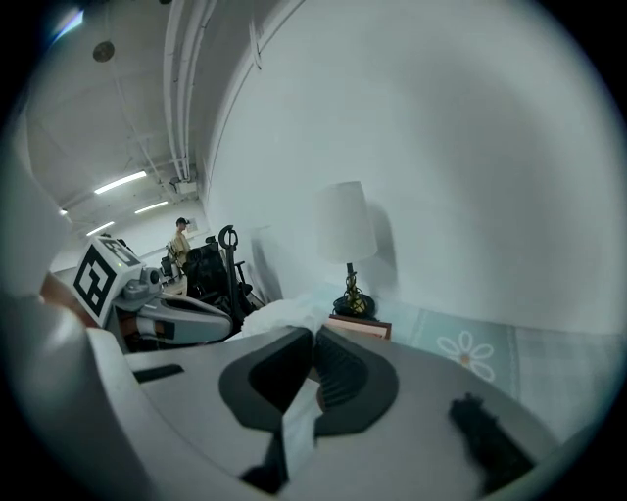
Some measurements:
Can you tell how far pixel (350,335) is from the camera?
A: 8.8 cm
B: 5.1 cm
A
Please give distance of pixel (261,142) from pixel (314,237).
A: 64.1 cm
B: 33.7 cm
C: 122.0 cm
A
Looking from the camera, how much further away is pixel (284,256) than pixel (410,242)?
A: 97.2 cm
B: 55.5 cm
B
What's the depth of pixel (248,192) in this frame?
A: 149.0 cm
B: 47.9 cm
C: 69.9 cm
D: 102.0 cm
D
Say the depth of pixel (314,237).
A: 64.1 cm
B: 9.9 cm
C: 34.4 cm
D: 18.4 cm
A
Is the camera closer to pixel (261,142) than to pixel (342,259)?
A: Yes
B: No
B
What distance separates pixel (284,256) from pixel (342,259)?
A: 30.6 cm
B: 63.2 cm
B
